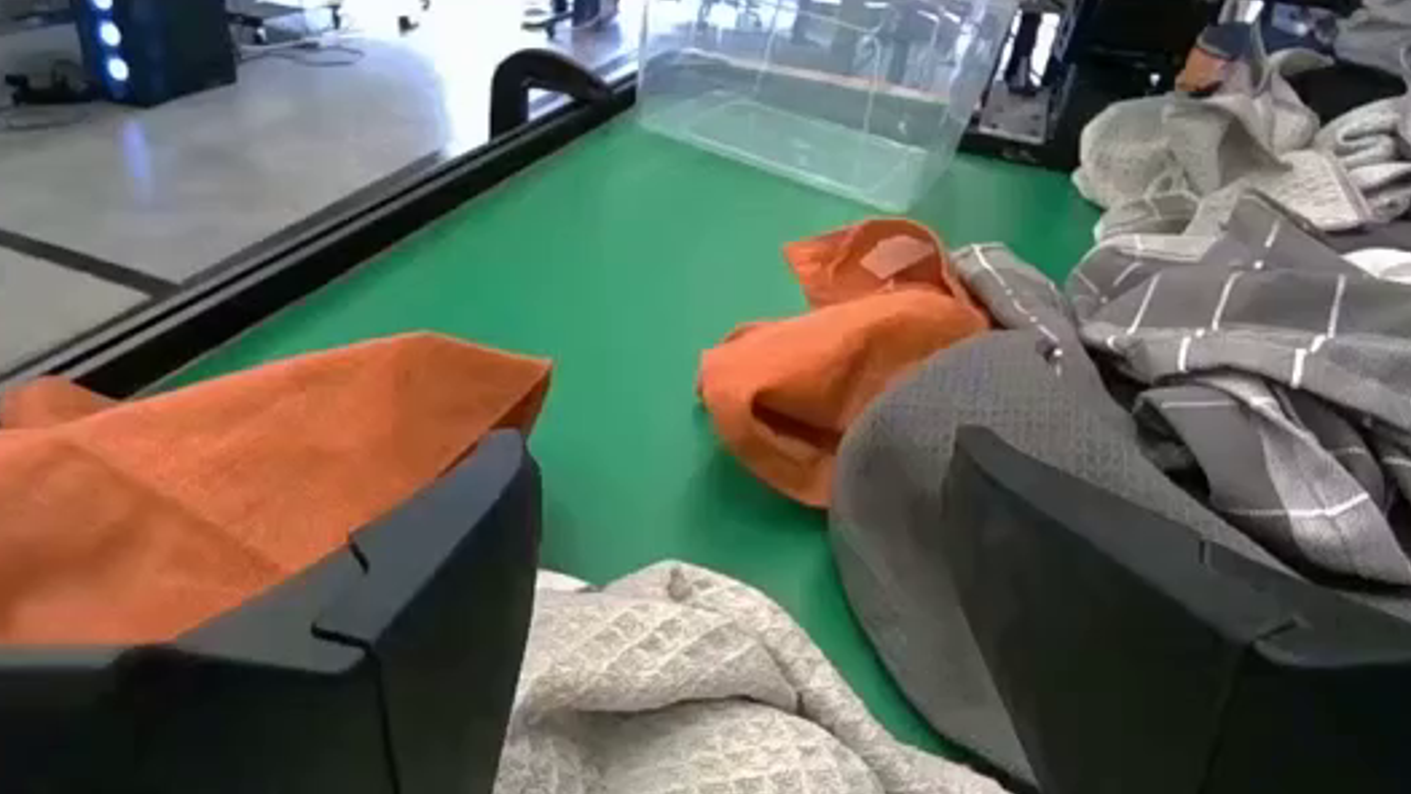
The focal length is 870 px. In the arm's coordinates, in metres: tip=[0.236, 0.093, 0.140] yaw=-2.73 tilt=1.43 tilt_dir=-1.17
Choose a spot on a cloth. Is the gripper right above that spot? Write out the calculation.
Cloth: pixel (87, 527)
Where the gripper would land: below the image
Error right in the image ≈ -0.128 m
Error up in the image ≈ 0.054 m
Image right, in the arm's axes = (cos(yaw), sin(yaw)) = (cos(-2.73), sin(-2.73)) = (-0.916, -0.400)
Image up, in the arm's axes = (-sin(yaw), cos(yaw)) = (0.400, -0.916)
Move = error right × image right + error up × image up = -0.128 × (-0.916, -0.400) + 0.054 × (0.400, -0.916) = (0.139, 0.002) m
New position = tip + move = (0.236, 0.093) + (0.139, 0.002) = (0.375, 0.095) m
Distance to move = √(0.139² + 0.002²) = 0.139 m
Lined up (within 0.02 m)? 0.139 ≥ 0.02, so no
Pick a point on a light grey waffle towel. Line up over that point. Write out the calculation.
Light grey waffle towel: pixel (688, 704)
Where the gripper would land: below the image
Error right in the image ≈ 0.004 m
Error up in the image ≈ 0.052 m
Image right, in the arm's axes = (cos(yaw), sin(yaw)) = (cos(-2.73), sin(-2.73)) = (-0.916, -0.400)
Image up, in the arm's axes = (-sin(yaw), cos(yaw)) = (0.400, -0.916)
Move = error right × image right + error up × image up = 0.004 × (-0.916, -0.400) + 0.052 × (0.400, -0.916) = (0.017, -0.049) m
New position = tip + move = (0.236, 0.093) + (0.017, -0.049) = (0.253, 0.044) m
Distance to move = √(0.017² + (-0.049)²) = 0.052 m
Already lined up (within 0.02 m)? 0.052 ≥ 0.02, so no
